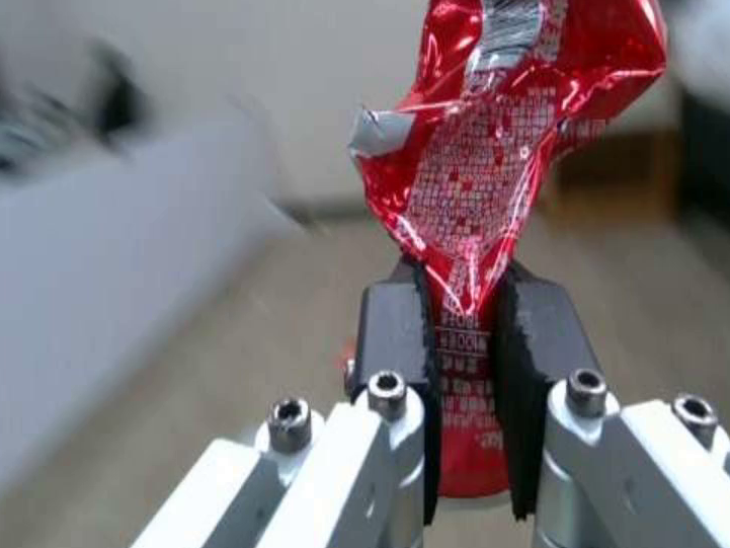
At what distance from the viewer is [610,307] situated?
1.234 m

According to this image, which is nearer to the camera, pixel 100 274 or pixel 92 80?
pixel 100 274

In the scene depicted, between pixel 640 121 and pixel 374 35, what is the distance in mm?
1002

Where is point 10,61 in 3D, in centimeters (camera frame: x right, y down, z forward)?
(-152.9, -69.3, 230.3)

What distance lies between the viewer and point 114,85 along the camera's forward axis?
218.8 cm

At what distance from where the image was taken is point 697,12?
1410mm

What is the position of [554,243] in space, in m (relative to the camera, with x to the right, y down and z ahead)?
(0.642, -0.077, 1.613)

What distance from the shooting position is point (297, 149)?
2.134 m

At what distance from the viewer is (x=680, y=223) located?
1.571m

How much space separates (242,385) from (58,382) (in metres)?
0.376

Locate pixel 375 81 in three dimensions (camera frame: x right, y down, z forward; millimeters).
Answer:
(47, -575, 1979)

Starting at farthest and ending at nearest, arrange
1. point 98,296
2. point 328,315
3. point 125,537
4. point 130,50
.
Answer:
1. point 130,50
2. point 328,315
3. point 98,296
4. point 125,537

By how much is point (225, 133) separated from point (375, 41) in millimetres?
632

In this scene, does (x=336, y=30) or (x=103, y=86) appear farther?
(x=103, y=86)

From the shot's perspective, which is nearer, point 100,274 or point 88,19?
point 100,274

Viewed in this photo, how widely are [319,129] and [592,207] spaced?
110.6 centimetres

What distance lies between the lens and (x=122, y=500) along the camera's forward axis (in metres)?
0.949

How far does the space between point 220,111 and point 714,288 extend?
1.893 m

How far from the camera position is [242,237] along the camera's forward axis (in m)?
1.878

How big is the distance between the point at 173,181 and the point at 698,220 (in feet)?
5.529

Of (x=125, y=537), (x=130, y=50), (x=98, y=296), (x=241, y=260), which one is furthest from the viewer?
(x=130, y=50)

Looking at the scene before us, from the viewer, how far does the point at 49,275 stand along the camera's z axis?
111.0 cm

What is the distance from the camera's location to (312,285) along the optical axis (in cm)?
165.5
